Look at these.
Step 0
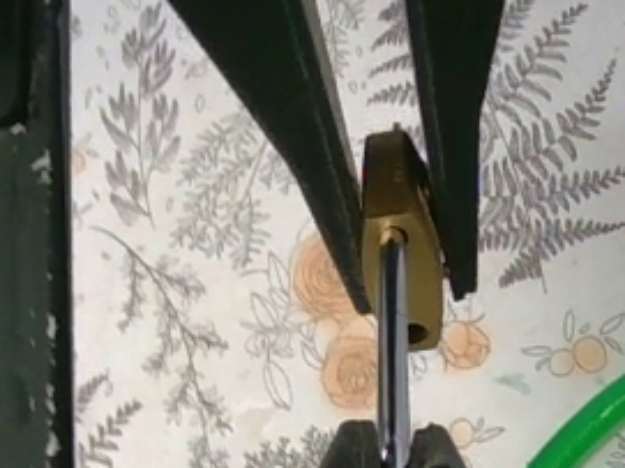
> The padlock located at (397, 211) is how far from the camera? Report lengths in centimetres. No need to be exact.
16
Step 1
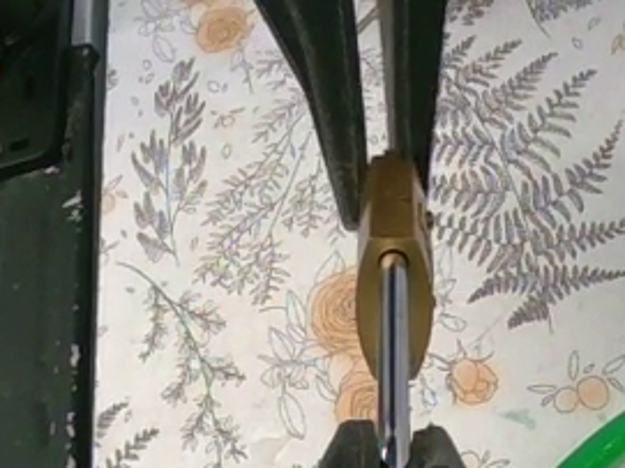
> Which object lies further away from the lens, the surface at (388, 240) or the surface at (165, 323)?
surface at (165, 323)
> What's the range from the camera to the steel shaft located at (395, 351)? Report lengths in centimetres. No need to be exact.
15
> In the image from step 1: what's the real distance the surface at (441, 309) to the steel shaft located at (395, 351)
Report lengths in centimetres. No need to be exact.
24
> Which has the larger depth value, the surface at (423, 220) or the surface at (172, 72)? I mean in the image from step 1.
surface at (172, 72)
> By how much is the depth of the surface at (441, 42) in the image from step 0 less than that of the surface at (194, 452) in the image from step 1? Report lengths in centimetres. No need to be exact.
24
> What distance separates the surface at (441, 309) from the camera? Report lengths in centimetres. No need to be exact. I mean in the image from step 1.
39
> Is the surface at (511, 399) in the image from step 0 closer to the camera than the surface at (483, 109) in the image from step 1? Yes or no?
yes
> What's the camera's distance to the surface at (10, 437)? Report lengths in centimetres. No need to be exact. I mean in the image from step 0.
40
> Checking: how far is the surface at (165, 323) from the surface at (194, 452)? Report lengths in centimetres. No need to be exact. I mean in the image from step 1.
6
